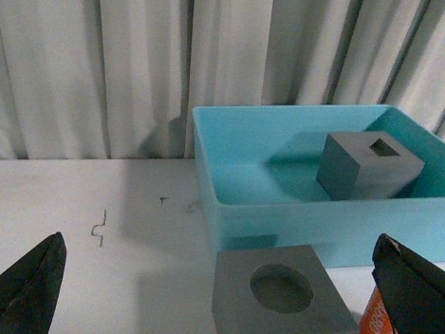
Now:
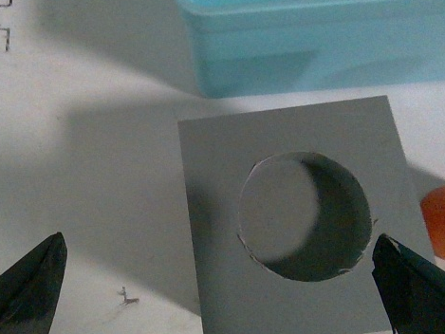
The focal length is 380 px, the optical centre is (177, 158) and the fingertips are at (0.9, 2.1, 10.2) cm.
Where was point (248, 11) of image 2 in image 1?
[246, 207]
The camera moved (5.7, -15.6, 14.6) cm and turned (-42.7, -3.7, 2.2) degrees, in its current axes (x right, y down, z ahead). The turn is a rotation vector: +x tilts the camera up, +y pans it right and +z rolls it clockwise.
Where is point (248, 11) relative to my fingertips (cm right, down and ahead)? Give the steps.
In image 1: (246, 207)
Lens distortion: small
Without the rotation = (246, 207) rotated by (42.7, 3.7, -2.2) degrees = (287, -118)
Parallax in y = -118 − 11 = -129 px
Pixels from centre = -118 − 158 = -276 px
Depth = (focal length × move down − pixels from centre × move ahead) / parallax = (380 × (-15.6) − (-276) × 14.6) / (-129) = (-5928 − (-4029.6)) / (-129) = -1898.4 / (-129) = 14.7 cm
Right of the camera = (x − centre x) × depth / focal length = (248 − 177) × 14.7 / 380 = 2.7 cm
Down from the camera = (y − centre y) × depth / focal length = (11 − 158) × 14.7 / 380 = -5.7 cm
Offset = (right, down, depth) − fingertips = (2.7, -5.7, 14.7) − (0.9, 2.1, 10.2) = (1.8, -7.8, 4.5) cm
Would the fingertips close on that exact spot? no
